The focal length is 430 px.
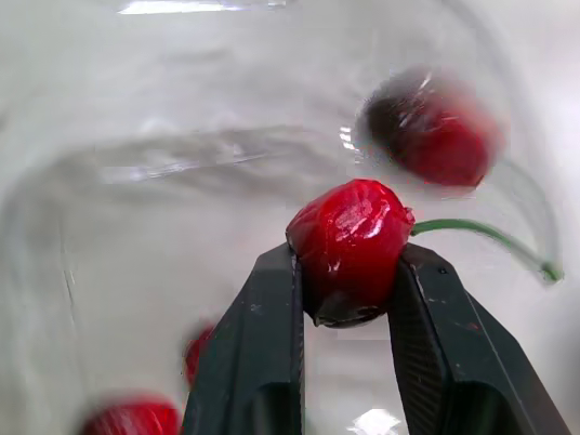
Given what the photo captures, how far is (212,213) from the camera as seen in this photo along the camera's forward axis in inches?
6.11

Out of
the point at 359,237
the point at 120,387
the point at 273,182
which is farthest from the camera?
the point at 273,182

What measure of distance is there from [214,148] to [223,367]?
0.110 m

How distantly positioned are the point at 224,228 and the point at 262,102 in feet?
0.174

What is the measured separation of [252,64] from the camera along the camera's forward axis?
17.2cm

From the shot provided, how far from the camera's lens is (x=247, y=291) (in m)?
0.074

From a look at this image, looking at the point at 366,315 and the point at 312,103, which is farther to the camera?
the point at 312,103

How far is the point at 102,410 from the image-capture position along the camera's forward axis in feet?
0.414

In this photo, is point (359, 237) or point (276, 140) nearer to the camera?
point (359, 237)

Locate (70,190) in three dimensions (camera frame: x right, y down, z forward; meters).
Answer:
(-0.073, -0.009, 0.143)

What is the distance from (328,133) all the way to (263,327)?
0.394ft

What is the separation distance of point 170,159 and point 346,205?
9.2cm

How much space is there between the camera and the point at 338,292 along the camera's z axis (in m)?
0.081

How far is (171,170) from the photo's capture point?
0.154m

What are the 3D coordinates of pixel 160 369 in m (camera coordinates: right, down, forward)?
(-0.042, 0.049, 0.137)

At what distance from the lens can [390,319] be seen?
87mm

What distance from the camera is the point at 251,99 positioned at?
0.550 feet

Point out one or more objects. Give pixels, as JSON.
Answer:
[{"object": "stem", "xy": [459, 224]}]
